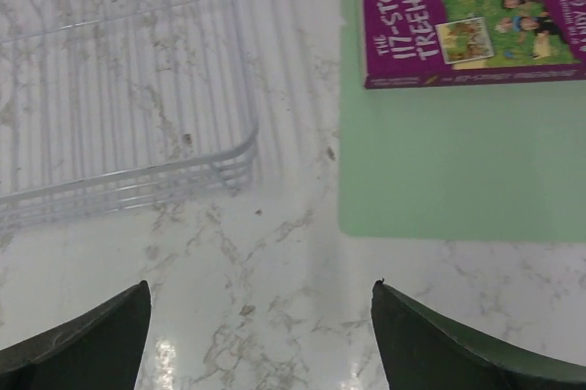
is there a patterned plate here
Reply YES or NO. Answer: NO
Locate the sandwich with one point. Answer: Not found
